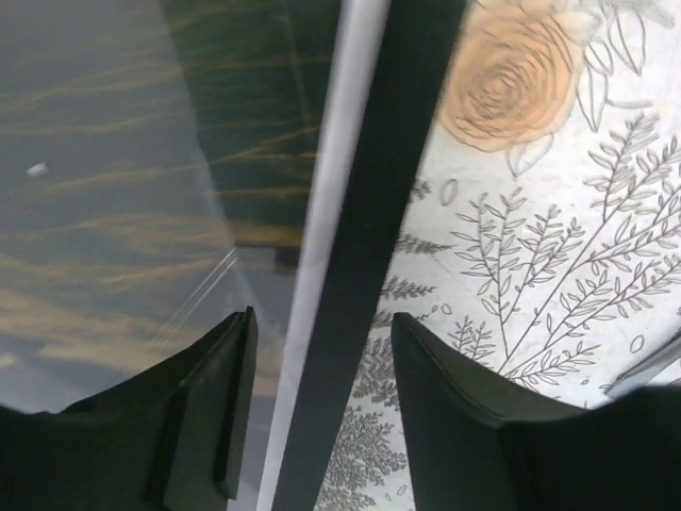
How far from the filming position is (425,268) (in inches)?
6.53

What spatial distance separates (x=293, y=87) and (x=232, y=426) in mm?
95

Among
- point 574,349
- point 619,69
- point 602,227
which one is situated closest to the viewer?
point 619,69

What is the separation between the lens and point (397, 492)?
22.8 centimetres

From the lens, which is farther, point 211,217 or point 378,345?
point 378,345

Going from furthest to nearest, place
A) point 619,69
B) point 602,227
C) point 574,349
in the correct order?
point 574,349
point 602,227
point 619,69

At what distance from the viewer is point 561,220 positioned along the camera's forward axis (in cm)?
14.9

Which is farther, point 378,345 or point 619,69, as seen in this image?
point 378,345

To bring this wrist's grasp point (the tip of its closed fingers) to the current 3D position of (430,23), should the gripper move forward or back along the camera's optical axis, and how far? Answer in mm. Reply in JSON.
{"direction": "back", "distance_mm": 22}

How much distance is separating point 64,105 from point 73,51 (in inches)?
0.75

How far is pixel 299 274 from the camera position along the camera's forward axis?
0.542 feet

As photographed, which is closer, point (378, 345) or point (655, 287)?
point (655, 287)

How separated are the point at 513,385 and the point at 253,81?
10.8 cm

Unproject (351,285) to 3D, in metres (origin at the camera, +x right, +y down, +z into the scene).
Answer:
(0.004, 0.011, 0.167)

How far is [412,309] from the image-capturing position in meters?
0.175

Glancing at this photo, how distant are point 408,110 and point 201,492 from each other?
0.363 feet

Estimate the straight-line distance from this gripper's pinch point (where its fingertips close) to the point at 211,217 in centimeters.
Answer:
5.3

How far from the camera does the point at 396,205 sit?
15.1 centimetres

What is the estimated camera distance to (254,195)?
15.3 centimetres

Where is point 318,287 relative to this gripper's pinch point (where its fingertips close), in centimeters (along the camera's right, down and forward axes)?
(-0.3, -0.8, 1.8)

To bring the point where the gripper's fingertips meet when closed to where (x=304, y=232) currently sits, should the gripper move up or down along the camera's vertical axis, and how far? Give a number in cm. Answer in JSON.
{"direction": "up", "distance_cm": 2.8}

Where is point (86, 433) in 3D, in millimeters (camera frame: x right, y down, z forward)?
(-25, 18, 45)

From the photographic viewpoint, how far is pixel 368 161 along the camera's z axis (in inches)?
5.57

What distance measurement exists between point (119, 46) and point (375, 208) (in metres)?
0.093

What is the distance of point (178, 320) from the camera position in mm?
189

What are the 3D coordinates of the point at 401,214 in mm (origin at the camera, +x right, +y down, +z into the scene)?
(20, -14, 154)

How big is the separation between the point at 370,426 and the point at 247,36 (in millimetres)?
166
